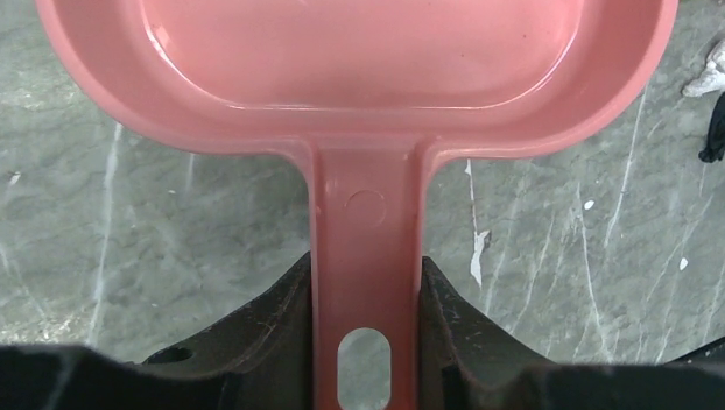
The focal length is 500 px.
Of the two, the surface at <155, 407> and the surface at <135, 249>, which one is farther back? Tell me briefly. The surface at <135, 249>.
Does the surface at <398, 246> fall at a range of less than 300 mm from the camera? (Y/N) Y
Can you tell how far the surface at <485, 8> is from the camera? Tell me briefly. I'd say 133 mm.
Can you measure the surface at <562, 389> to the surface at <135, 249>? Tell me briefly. Best guess: 216 mm.
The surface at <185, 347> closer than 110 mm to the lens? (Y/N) Y
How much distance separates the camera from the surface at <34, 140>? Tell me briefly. Maybe 200 mm.
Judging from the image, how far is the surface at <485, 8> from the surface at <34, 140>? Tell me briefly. Somewhere around 175 mm.
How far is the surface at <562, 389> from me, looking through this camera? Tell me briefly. 31 mm from the camera.
